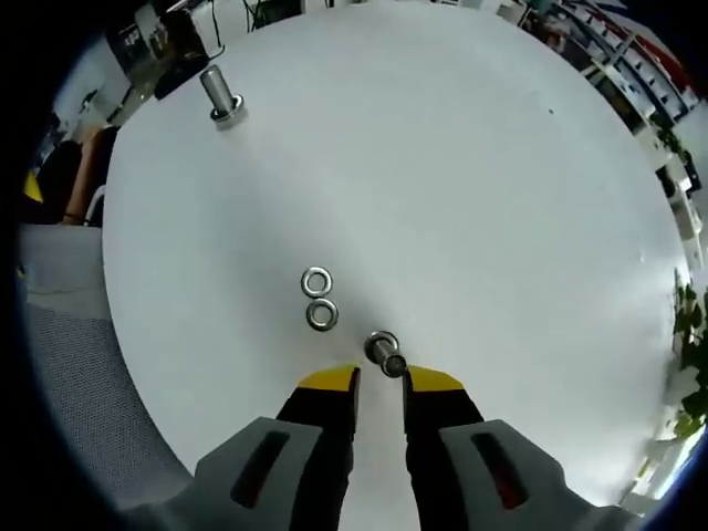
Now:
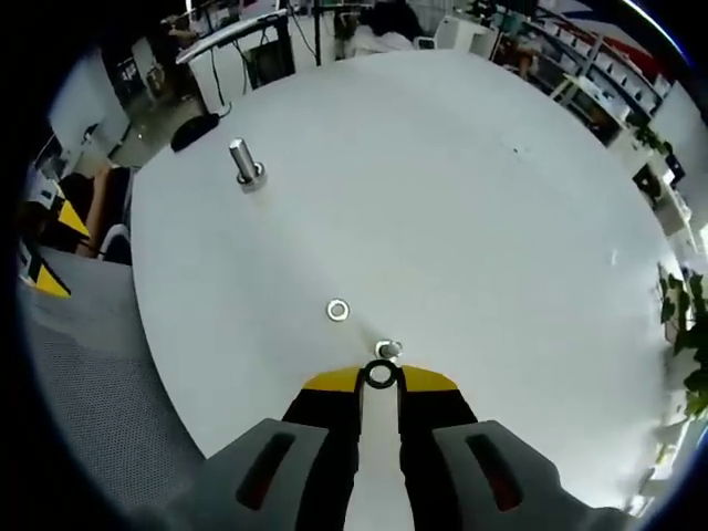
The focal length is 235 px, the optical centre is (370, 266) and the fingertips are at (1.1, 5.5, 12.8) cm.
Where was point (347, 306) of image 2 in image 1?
[330, 278]
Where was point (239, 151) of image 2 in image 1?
[211, 78]
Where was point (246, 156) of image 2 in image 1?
[220, 85]
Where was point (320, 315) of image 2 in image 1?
[298, 292]
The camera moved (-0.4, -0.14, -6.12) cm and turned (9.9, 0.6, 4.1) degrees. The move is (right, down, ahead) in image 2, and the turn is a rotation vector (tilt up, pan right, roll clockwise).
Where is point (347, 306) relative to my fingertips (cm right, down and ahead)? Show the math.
Same point in image 1: (330, 278)
Lens distortion: small
Corrected for the turn = (330, 278) rotated by (-9.9, -0.6, -4.1) degrees = (329, 323)
Parallax in x = 329 - 347 = -18 px
Pixels from centre = 329 - 370 = -41 px
Depth = (focal length * move right - pixels from centre * move ahead) / parallax = (235 * (-0.4) - (-41) * (-6.12)) / (-18) = (-94 - 250.92) / (-18) = -344.92 / (-18) = 19.2 cm
Right of the camera = (x - centre x) * depth / focal length = (347 - 370) * 19.2 / 235 = -1.9 cm
Down from the camera = (y - centre y) * depth / focal length = (306 - 266) * 19.2 / 235 = 3.3 cm
From the fingertips = (right, down, depth) - fingertips = (-1.9, 3.3, 19.2) - (1.1, 5.5, 12.8) = (-3.0, -2.2, 6.4) cm
Between the fingers? no
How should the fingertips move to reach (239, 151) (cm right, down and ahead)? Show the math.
Same point in image 1: (211, 78)
Lens distortion: too large to triangulate
Estimated depth ~ 19.5 cm
Right of the camera ~ -13.7 cm
Down from the camera ~ -12.0 cm
From the fingertips = (right, down, depth) - fingertips = (-13.7, -12.0, 19.5) - (1.1, 5.5, 12.8) = (-14.8, -17.5, 6.7) cm
Between the fingers? no
